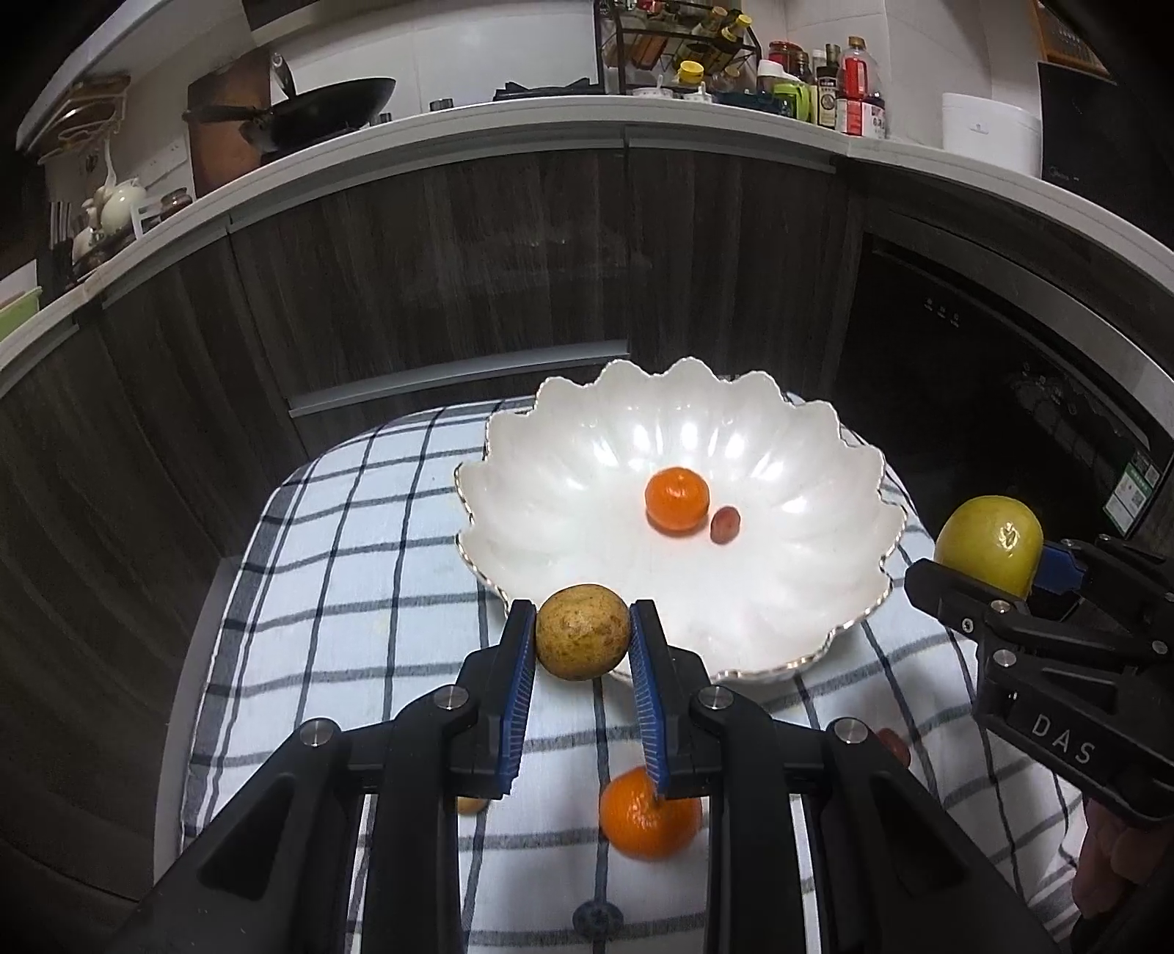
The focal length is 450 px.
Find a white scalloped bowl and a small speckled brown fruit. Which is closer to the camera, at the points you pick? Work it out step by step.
White scalloped bowl: pixel (558, 441), depth ≈ 35.3 cm
Small speckled brown fruit: pixel (582, 632), depth ≈ 10.8 cm
Depths: 10.8 < 35.3
Closer to the camera: small speckled brown fruit
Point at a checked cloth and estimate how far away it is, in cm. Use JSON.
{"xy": [353, 573], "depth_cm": 30.2}
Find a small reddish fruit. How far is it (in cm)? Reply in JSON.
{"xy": [725, 525], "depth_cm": 29.6}
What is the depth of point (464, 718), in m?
0.069
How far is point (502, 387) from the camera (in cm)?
70.3
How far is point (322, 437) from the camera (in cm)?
70.2
